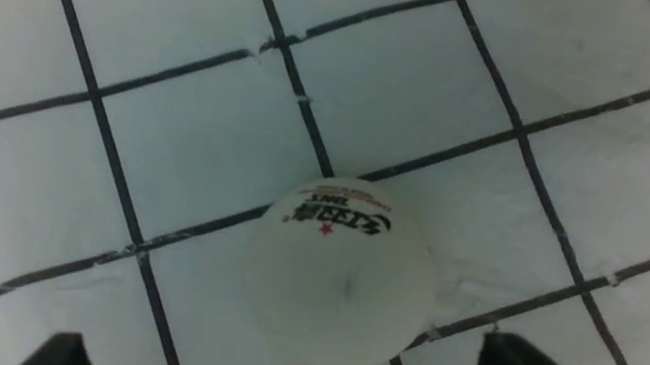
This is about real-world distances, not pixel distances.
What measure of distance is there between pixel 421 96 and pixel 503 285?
0.050m

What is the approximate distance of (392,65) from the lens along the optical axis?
21.5 cm

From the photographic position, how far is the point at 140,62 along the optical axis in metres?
0.207

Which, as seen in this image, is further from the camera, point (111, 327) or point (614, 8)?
point (614, 8)

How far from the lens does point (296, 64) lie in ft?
0.696

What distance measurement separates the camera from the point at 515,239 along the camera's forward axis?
0.206 meters

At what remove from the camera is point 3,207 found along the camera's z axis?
19.4 centimetres

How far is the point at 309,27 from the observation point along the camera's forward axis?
0.706ft

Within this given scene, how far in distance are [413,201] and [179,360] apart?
6.7 cm

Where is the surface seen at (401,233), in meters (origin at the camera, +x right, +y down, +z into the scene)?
(0.015, 0.010, 0.166)

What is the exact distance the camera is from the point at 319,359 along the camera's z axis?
167mm

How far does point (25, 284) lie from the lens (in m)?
0.189

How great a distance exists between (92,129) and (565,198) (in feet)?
0.381

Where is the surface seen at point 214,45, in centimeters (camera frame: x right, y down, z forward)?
(-2.8, -3.5, 21.1)

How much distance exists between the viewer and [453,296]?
0.201 m

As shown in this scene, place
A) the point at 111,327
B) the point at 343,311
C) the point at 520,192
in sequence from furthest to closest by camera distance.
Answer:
1. the point at 520,192
2. the point at 111,327
3. the point at 343,311

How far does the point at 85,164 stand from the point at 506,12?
0.373ft

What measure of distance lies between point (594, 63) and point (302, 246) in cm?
10.2

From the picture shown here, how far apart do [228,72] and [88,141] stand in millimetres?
38

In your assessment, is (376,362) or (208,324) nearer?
(376,362)

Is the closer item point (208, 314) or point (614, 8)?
point (208, 314)

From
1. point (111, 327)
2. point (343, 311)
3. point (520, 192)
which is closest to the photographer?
point (343, 311)

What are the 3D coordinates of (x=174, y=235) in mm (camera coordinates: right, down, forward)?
(-35, 12, 197)
